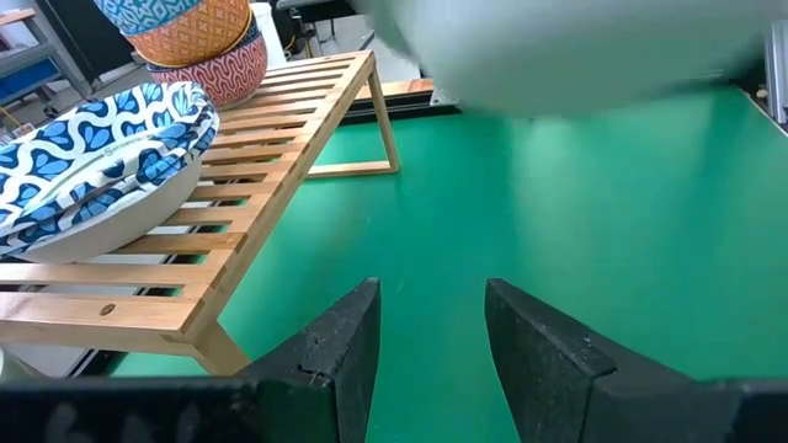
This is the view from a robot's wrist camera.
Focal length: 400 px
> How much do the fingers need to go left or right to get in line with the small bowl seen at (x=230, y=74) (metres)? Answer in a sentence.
I need to move sideways to line up with the small bowl seen at (x=230, y=74), and the move is 0.175 m to the left.
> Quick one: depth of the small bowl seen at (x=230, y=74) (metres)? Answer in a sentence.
The camera's distance to the small bowl seen at (x=230, y=74) comes out to 0.388 m.
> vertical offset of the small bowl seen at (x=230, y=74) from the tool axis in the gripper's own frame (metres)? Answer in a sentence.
Viewed through the wrist-mounted camera, the small bowl seen at (x=230, y=74) is displaced vertically from the gripper's boresight by 0.061 m up.
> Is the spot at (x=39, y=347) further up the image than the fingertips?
No.
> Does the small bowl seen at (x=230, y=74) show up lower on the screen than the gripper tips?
No.
